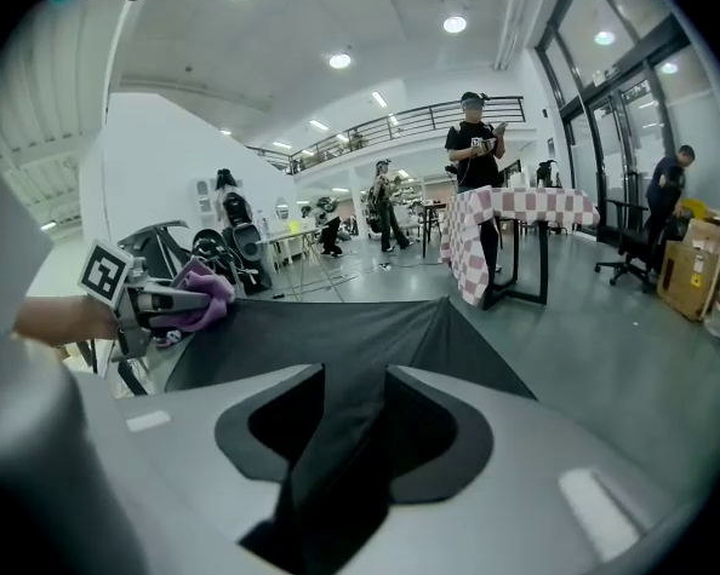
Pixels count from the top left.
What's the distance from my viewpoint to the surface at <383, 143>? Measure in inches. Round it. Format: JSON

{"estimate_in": 170}

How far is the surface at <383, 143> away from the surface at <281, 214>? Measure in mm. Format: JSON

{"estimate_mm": 3469}

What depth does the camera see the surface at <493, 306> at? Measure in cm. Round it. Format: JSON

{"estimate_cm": 111}

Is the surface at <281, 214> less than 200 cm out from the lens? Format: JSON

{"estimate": false}

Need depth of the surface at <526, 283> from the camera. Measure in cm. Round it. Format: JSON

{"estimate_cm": 127}

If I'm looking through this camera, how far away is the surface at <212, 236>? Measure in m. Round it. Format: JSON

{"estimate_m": 1.36}

